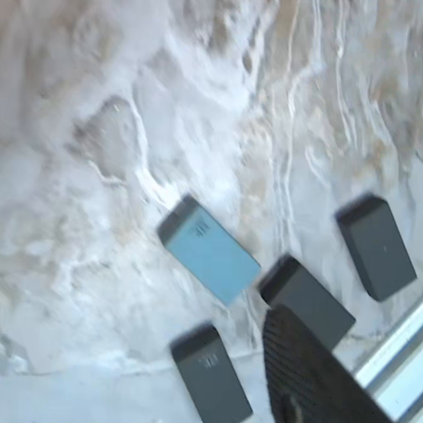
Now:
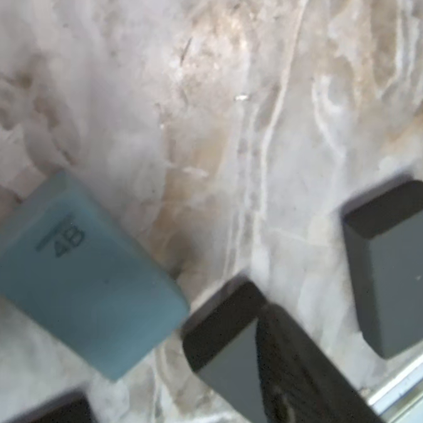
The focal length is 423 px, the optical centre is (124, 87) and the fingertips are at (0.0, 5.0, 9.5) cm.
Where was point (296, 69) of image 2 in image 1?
[295, 145]
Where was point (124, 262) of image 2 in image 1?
[227, 245]
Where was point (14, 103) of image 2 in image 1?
[172, 172]
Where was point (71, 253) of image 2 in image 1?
[203, 236]
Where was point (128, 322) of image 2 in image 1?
[231, 276]
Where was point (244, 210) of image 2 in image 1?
[282, 217]
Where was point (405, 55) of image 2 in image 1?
[351, 132]
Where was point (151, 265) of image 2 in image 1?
[240, 247]
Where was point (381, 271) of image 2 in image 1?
[361, 245]
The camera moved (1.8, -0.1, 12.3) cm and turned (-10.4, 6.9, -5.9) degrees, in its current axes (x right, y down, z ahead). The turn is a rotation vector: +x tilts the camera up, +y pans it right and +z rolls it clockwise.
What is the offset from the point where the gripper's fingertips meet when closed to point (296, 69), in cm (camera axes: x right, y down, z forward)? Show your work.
Same point in image 1: (295, 145)
Lens distortion: small
Corrected for the turn = (295, 145) rotated by (10.4, -6.9, 5.9) degrees = (234, 81)
Parallax in x = 234 - 296 = -62 px
Pixels from centre = 234 - 124 = 110 px
Depth = (focal length · move right - pixels from centre · move ahead) / parallax = (423 · 1.8 - 110 · 12.3) / (-62) = (761.4 - 1353) / (-62) = -591.6 / (-62) = 9.5 cm
Right of the camera = (x - centre x) · depth / focal length = (296 - 124) · 9.5 / 423 = 3.9 cm
Down from the camera = (y - centre y) · depth / focal length = (69 - 87) · 9.5 / 423 = -0.4 cm
Offset = (right, down, depth) - fingertips = (3.9, -0.4, 9.5) - (0.0, 5.0, 9.5) = (3.9, -5.4, 0.0) cm
If I closed now, would that point be between the fingertips? no
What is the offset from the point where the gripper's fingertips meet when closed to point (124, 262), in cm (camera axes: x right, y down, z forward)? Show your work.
Same point in image 1: (227, 245)
Lens distortion: small, but non-square pixels can throw off triangulation
Depth by eye ≈ 9.0 cm
Right of the camera ≈ 0.0 cm
Down from the camera ≈ 3.5 cm
Offset = (right, down, depth) - fingertips = (0.0, 3.5, 9.0) - (0.0, 5.0, 9.5) = (0.0, -1.5, -0.5) cm
If I closed now, would that point be between the fingertips? maybe
